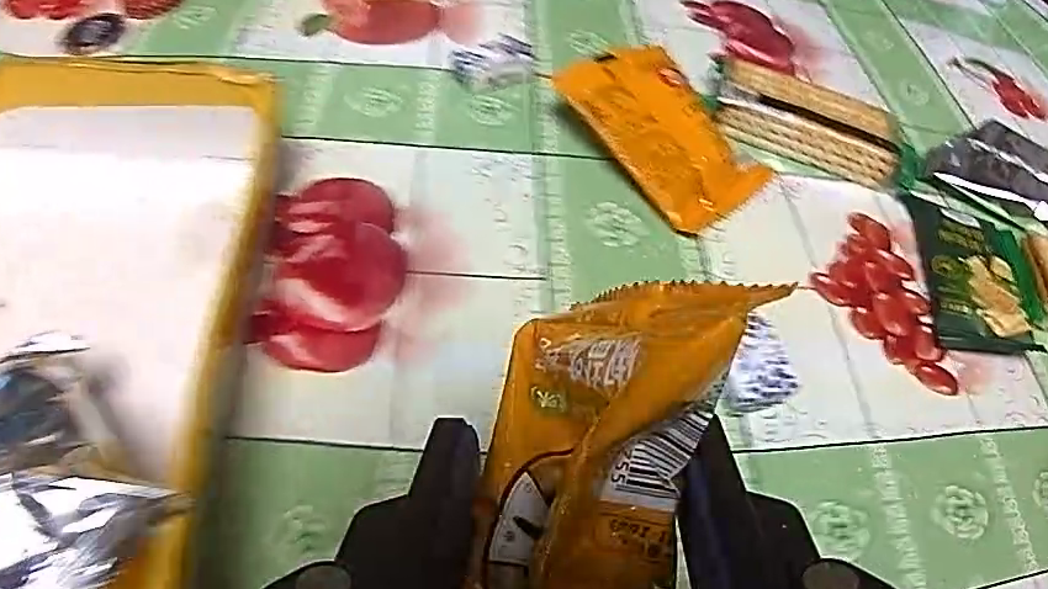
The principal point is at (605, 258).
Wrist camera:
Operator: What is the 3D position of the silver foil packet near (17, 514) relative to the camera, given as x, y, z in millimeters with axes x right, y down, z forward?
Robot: (-107, 53, 111)
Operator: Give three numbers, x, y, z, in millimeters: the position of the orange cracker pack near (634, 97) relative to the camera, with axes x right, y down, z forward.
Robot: (25, -59, 307)
